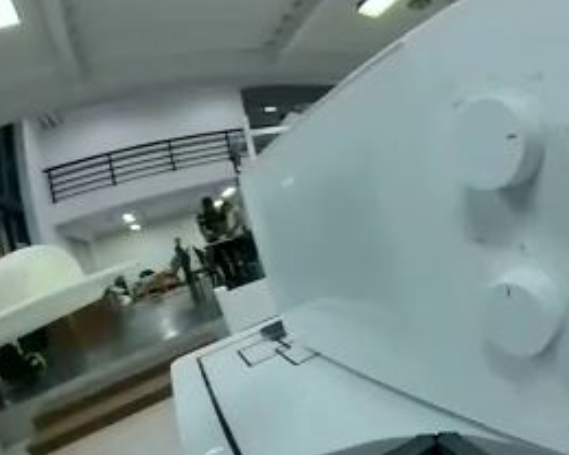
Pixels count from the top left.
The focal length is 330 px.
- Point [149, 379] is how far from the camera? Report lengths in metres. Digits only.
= 2.754
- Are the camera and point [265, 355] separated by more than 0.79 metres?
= No.
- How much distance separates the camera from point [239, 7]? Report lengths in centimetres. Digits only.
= 290.7
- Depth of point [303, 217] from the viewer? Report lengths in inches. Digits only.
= 13.0
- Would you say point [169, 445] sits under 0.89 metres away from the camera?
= No.
